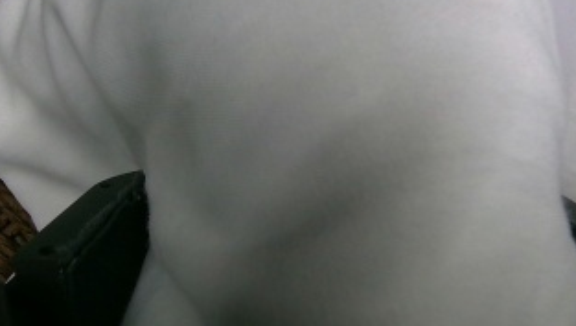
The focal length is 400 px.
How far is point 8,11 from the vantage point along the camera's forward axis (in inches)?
3.85

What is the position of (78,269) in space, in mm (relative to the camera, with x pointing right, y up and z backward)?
(-34, -17, -64)

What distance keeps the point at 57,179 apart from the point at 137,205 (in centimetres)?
2.9

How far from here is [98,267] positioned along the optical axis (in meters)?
0.068

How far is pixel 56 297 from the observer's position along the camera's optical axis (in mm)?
62

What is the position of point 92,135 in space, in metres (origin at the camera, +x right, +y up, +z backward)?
(-0.045, 0.006, -0.090)

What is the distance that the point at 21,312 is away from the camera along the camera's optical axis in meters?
0.062

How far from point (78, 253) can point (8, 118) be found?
5.3 cm

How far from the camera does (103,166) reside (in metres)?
0.091

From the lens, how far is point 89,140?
0.298ft

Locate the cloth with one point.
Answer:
(350,159)

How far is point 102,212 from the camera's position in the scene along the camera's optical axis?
0.239 ft

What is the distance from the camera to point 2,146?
3.78 inches
